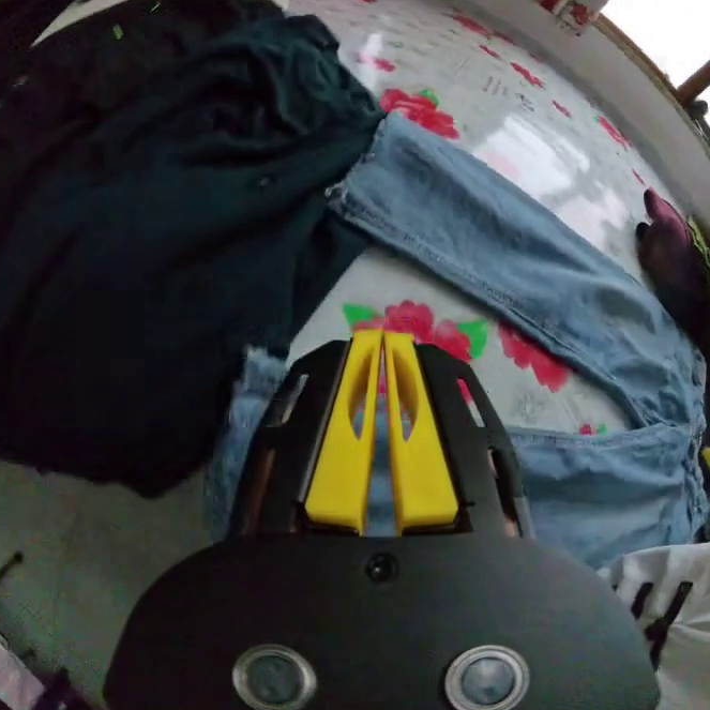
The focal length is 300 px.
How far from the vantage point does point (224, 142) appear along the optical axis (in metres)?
0.235

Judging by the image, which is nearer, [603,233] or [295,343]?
[295,343]

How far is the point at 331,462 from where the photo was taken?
0.246 feet

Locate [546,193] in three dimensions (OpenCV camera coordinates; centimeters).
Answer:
(38.4, -32.6, 47.4)

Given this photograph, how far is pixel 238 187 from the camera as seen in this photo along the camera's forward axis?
0.242m

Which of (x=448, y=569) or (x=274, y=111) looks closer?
(x=448, y=569)

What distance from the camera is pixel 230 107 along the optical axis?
0.762 ft

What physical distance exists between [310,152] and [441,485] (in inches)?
13.07

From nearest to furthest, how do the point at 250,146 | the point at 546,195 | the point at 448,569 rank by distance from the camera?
the point at 448,569
the point at 250,146
the point at 546,195

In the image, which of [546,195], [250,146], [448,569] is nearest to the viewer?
[448,569]

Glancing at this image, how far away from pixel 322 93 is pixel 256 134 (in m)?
0.106

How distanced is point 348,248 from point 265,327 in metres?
0.122

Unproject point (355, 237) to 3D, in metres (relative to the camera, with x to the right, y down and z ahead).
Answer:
(-0.002, -0.125, 0.307)

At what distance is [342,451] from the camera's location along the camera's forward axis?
7.8 centimetres

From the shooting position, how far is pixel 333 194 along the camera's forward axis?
11.64 inches

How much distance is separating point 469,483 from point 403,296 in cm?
26.8

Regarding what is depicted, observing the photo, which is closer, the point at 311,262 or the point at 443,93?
the point at 311,262

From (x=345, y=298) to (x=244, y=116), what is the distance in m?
0.222

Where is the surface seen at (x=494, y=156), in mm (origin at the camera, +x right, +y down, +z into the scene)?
(258, -376, 455)

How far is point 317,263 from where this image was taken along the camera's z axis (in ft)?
0.934

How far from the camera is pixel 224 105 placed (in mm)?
229

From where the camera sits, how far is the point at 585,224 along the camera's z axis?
491mm

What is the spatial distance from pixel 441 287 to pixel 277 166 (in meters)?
0.222
